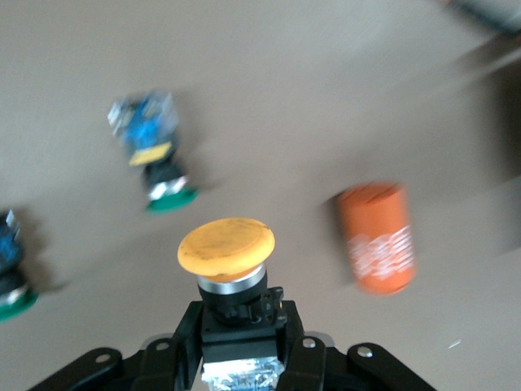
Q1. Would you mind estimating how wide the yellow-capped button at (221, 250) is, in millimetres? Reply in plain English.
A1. To grasp the yellow-capped button at (221, 250), the gripper must open about 36 millimetres.

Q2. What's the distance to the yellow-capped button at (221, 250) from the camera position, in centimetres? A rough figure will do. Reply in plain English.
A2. Measured from the camera, the yellow-capped button at (221, 250) is 12 centimetres away.

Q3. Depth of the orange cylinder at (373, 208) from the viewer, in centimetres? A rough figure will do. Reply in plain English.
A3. The distance from the camera to the orange cylinder at (373, 208) is 23 centimetres.

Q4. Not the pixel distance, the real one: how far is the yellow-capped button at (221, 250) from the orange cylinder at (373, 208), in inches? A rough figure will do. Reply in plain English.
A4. As the crow flies, the yellow-capped button at (221, 250) to the orange cylinder at (373, 208) is 6 inches.

